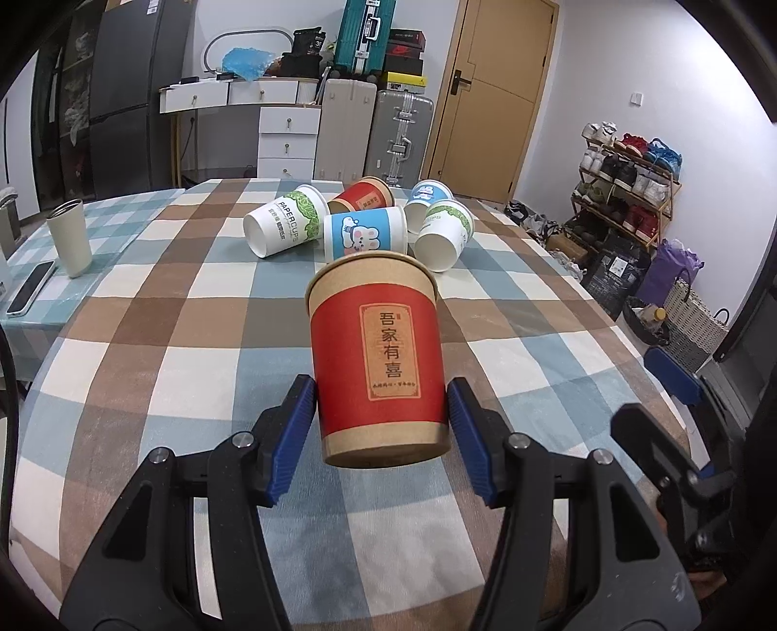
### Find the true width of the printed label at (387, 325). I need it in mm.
20 mm

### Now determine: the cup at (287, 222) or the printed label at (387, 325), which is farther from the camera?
The cup

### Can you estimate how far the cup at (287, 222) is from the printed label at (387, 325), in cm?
25 cm

